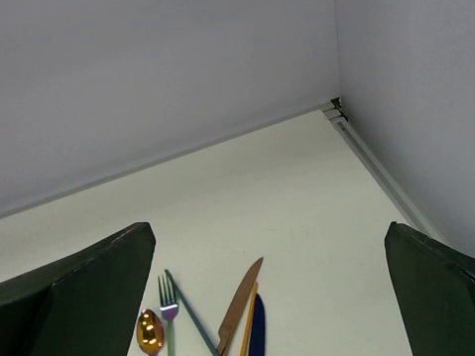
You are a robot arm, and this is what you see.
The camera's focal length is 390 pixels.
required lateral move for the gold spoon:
left
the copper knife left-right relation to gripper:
left
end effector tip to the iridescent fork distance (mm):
408
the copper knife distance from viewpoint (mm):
491
